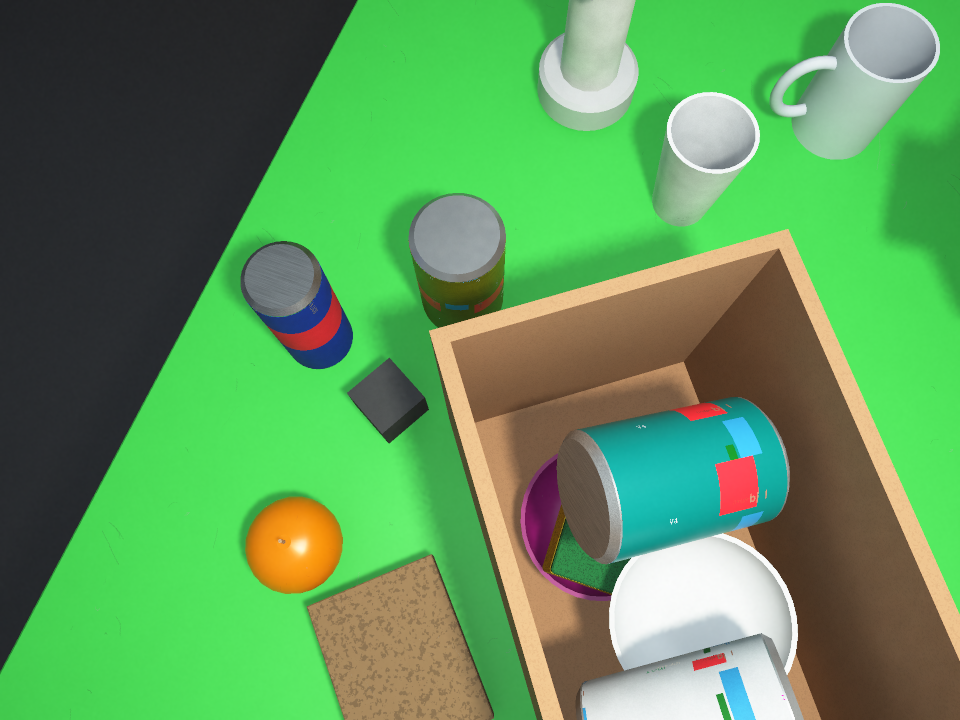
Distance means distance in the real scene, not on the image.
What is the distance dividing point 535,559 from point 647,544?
15.9cm

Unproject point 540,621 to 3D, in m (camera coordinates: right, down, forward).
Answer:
(0.044, 0.190, 0.579)

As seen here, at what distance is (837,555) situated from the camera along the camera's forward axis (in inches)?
18.11

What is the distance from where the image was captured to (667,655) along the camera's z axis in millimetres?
500

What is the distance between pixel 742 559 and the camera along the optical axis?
1.608 ft

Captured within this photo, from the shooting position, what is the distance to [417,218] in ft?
1.77

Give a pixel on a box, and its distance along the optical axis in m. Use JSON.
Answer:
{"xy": [399, 649], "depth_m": 0.552}

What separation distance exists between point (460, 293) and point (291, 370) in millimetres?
171

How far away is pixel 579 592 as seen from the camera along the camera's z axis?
21.92 inches

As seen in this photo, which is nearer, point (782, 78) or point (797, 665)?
point (797, 665)

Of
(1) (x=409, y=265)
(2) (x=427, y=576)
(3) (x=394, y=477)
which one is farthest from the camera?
(1) (x=409, y=265)

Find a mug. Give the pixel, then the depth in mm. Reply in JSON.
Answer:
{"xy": [851, 90], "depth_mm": 606}

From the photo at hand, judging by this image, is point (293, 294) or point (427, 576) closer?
point (293, 294)

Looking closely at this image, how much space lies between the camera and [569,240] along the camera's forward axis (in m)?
0.67

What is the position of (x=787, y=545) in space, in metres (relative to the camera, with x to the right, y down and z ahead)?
(0.204, 0.123, 0.530)

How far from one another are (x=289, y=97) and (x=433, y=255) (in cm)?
114.8

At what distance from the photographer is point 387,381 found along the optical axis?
59.2cm

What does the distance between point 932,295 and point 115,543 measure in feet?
2.21

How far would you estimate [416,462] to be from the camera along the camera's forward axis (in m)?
0.62
